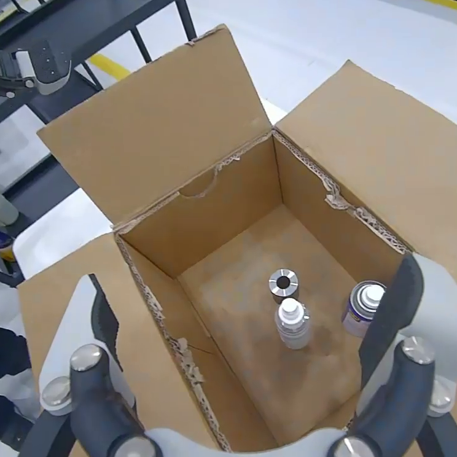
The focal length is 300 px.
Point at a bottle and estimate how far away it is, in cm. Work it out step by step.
Pixel: (293, 322)
Opposite edges: (276, 324), (310, 324)
Apparent span = 310 − 276 = 34 px
Actual span ≈ 3.6 cm
Distance = focal length × actual span ÷ apparent span = 300 × 3.6 ÷ 34 = 31.8 cm
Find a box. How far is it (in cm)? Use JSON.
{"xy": [219, 215], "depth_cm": 42.4}
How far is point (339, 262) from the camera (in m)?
0.436
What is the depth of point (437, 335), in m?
0.077
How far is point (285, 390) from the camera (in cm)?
37.6
